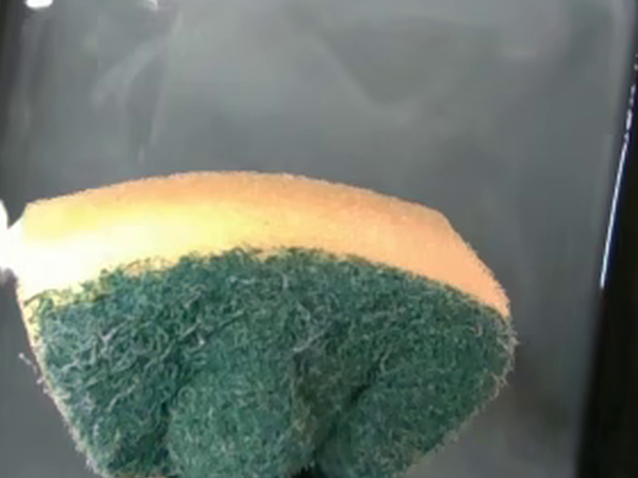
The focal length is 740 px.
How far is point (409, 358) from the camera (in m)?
0.084
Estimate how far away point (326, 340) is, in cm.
8.1
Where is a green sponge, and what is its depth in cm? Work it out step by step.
Location: (247, 363)
Opposite edges: (72, 426), (510, 361)
Apparent size = sqrt((510 - 72)**2 + (426 - 361)**2) = 443 px
Actual size ~ 5.1 cm
Distance from the camera = focal length * actual size / apparent size = 740 * 5.1 / 443 = 8.5 cm
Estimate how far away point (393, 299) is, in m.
0.081
